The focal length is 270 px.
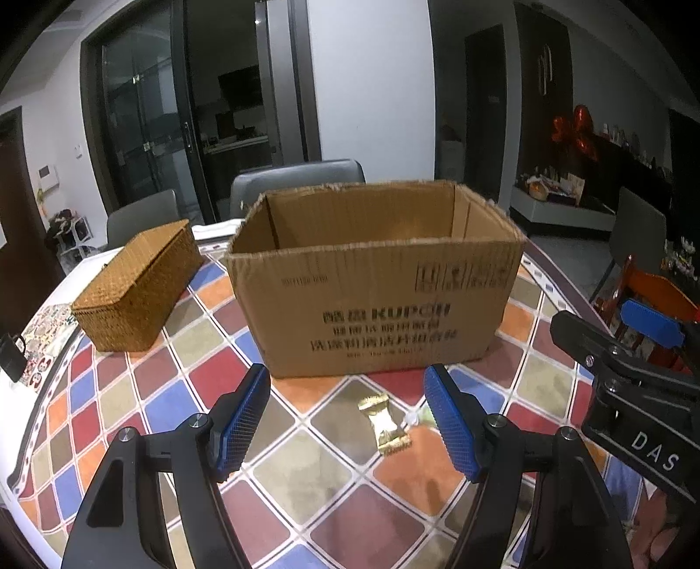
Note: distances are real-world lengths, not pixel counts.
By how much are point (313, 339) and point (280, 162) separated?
153.7cm

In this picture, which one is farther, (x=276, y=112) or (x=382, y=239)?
(x=276, y=112)

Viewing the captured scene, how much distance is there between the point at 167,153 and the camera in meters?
1.211

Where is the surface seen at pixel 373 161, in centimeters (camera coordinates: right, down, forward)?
(13.8, -69.5, 125.3)

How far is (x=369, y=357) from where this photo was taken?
249mm

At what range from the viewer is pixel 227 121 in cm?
280.7

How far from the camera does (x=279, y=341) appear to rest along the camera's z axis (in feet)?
0.750

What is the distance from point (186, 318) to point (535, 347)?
0.490 metres

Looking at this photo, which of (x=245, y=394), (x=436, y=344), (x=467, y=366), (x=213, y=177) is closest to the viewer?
(x=245, y=394)

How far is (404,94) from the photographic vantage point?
1.023m

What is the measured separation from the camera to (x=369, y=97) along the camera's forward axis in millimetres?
1036

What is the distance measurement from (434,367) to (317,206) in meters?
0.242

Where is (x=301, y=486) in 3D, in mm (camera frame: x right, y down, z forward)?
(-38, 158, 183)

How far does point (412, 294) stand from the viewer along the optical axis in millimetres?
199

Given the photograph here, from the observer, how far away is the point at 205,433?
6.9cm

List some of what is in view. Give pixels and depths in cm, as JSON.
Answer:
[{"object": "checkered tablecloth", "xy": [175, 394], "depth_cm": 25.6}, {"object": "open cardboard box", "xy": [376, 307], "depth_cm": 20.6}, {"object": "closed woven basket", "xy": [136, 285], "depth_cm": 28.9}, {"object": "gold-wrapped candy", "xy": [385, 423], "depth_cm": 21.8}]

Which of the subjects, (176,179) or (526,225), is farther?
(526,225)

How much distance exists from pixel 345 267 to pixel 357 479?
171 mm
